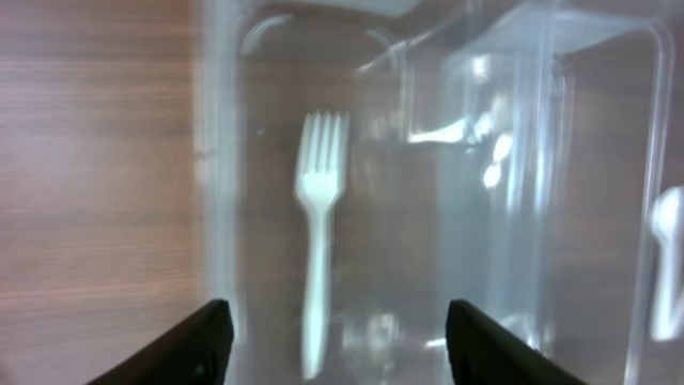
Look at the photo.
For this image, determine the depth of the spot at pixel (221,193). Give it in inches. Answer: Around 8.5 inches.
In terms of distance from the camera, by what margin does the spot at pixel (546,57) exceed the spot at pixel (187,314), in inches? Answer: Around 1.9 inches.
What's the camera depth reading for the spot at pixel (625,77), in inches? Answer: Around 11.5 inches.
